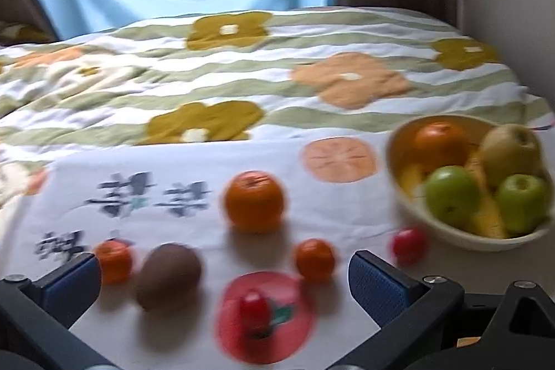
**Measuring in pixels up from the bottom edge of the photo, is the brown kiwi located at 168,275 at a lesser height than the large orange located at 252,200?**
Yes

**Going to the small red fruit located at 410,246 after the small tangerine located at 114,260, would the gripper head right or left?**
Right

**In a left-right flipped copy of this picture, which side would the brown kiwi located at 168,275 be on relative to the small red fruit located at 410,246, right or left?**
Right

**Which direction should the brown kiwi located at 168,275 be nudged, right or left, to bring it sideways toward the large orange located at 252,200 in the picture?**
Right

**Pushing the small tangerine located at 114,260 in a straight line until it touches the large orange located at 252,200: which way does the small tangerine located at 114,260 travel in the camera's view, left or right?**
Right

**With y pointing up, when moving the mouse from the large orange located at 252,200 to the small tangerine located at 114,260, is the vertical offset negative or positive?**
Negative

